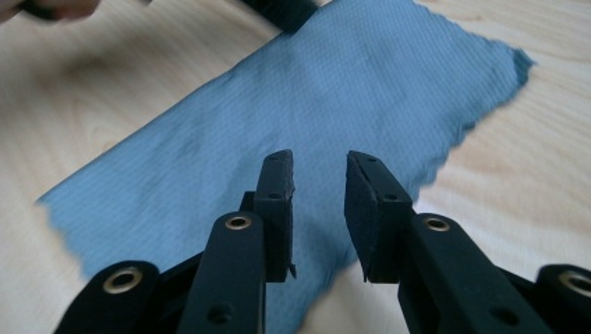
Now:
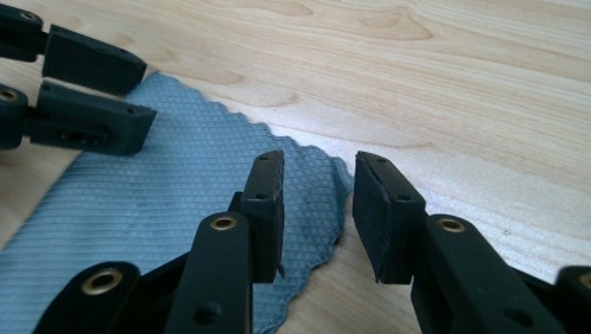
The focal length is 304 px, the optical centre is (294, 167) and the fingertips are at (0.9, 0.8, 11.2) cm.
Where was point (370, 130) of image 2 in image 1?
[541, 44]
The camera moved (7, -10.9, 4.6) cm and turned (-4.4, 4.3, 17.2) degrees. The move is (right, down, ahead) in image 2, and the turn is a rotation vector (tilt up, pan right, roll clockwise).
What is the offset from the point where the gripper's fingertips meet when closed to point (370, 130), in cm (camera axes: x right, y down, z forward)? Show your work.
In image 1: (541, 44)
Lens distortion: small
Corrected for the turn = (541, 44) rotated by (4.4, -4.3, -17.2) degrees = (466, -41)
Shift in y = -41 - 130 = -171 px
Pixels from centre = -41 - 167 = -208 px
Depth = (focal length * move down - pixels from centre * move ahead) / shift = (304 * (-10.9) - (-208) * 4.6) / (-171) = (-3313.6 - (-956.8)) / (-171) = -2356.8 / (-171) = 13.8 cm
Right of the camera = (x - centre x) * depth / focal length = (370 - 294) * 13.8 / 304 = 3.4 cm
Down from the camera = (y - centre y) * depth / focal length = (130 - 167) * 13.8 / 304 = -1.7 cm
Offset = (right, down, depth) - fingertips = (3.4, -1.7, 13.8) - (0.9, 0.8, 11.2) = (2.5, -2.5, 2.6) cm
Between the fingers? no
